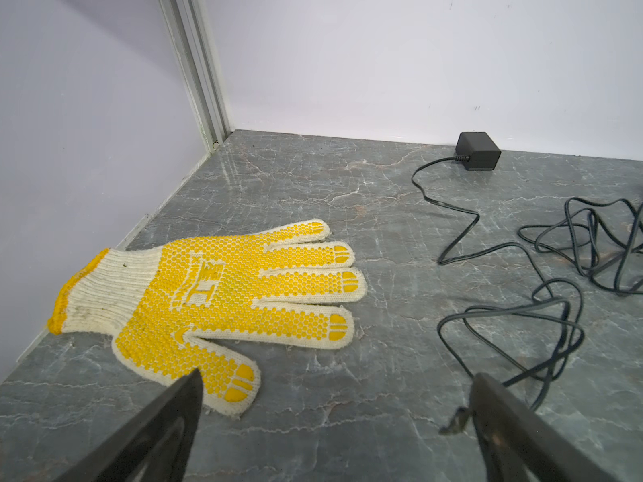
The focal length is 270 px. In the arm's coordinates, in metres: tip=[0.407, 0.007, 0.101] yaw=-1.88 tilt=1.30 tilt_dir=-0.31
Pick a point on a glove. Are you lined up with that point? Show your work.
Glove: at (177, 293)
Going straight down, the gripper lands at: (328, 457)
Error right in the image ≈ -0.120 m
Error up in the image ≈ 0.099 m
Image right, in the arm's axes = (cos(yaw), sin(yaw)) = (cos(-1.88), sin(-1.88)) = (-0.304, -0.953)
Image up, in the arm's axes = (-sin(yaw), cos(yaw)) = (0.953, -0.304)
Move = error right × image right + error up × image up = -0.120 × (-0.304, -0.953) + 0.099 × (0.953, -0.304) = (0.131, 0.084) m
Goal = tip + move = (0.407, 0.007) + (0.131, 0.084) = (0.538, 0.091) m
Length of the move = √(0.131² + 0.084²) = 0.156 m
Lined up (within 0.02 m)? 0.156 ≥ 0.02, so no
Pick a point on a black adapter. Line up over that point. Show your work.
Black adapter: at (478, 149)
Going straight down, the gripper lands at: (328, 457)
Error right in the image ≈ 0.186 m
Error up in the image ≈ 0.272 m
Image right, in the arm's axes = (cos(yaw), sin(yaw)) = (cos(-1.88), sin(-1.88)) = (-0.304, -0.953)
Image up, in the arm's axes = (-sin(yaw), cos(yaw)) = (0.953, -0.304)
Move = error right × image right + error up × image up = 0.186 × (-0.304, -0.953) + 0.272 × (0.953, -0.304) = (0.203, -0.260) m
Goal = tip + move = (0.407, 0.007) + (0.203, -0.260) = (0.610, -0.253) m
Length of the move = √(0.203² + (-0.260)²) = 0.330 m
Already lined up (within 0.02 m)? 0.330 ≥ 0.02, so no
